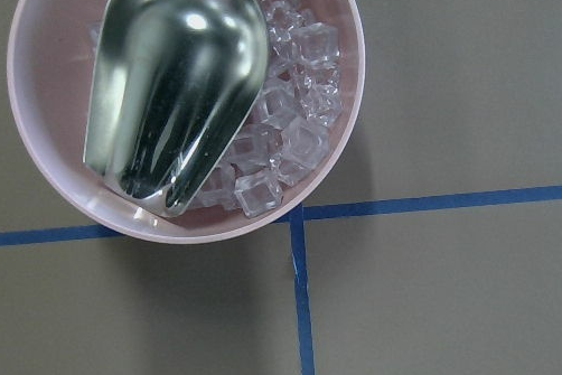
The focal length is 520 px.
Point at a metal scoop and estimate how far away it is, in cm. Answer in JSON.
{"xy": [180, 71], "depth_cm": 29.9}
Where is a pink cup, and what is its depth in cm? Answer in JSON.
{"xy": [52, 58], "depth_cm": 31.6}
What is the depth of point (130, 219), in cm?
31.4
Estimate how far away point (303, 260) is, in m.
0.385
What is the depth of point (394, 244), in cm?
38.4
